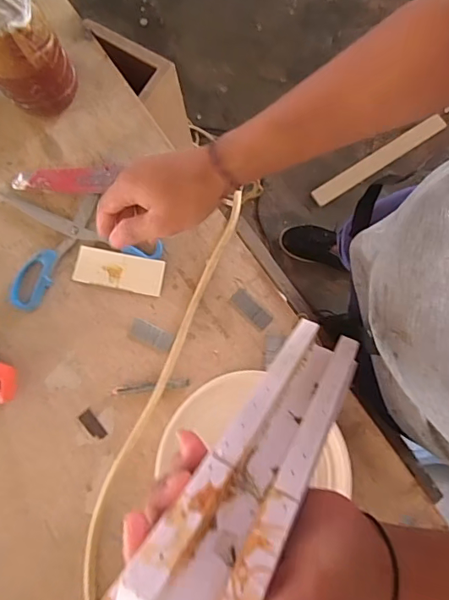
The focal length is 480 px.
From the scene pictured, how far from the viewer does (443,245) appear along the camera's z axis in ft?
1.113

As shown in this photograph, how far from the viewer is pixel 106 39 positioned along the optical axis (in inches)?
28.49

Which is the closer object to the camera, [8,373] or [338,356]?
[338,356]

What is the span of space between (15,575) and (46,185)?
39.5cm

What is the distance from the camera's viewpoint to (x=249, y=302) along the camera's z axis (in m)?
0.535

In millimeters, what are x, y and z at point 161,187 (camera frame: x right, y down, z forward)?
(-52, -97, 377)

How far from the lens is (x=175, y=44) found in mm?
1452

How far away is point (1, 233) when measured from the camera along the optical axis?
1.807 feet

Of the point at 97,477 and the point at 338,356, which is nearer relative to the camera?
the point at 338,356

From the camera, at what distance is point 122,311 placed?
53.7cm

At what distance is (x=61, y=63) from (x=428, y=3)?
385mm

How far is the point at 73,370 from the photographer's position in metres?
0.538

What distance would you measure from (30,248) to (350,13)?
4.808ft

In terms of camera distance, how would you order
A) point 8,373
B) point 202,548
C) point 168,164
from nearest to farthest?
point 202,548 < point 168,164 < point 8,373

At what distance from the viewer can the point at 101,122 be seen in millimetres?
557

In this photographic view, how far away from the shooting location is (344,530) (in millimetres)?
275

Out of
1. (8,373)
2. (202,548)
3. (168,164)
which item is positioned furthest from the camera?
(8,373)

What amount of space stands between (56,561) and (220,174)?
0.417m

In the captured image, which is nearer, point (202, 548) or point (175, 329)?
point (202, 548)

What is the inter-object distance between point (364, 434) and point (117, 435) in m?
0.257

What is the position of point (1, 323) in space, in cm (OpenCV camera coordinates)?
(-24.6, 1.5, 54.5)

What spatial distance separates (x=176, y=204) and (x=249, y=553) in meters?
0.245

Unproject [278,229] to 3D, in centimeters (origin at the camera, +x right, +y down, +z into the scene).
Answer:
(16.2, -23.3, 140.7)
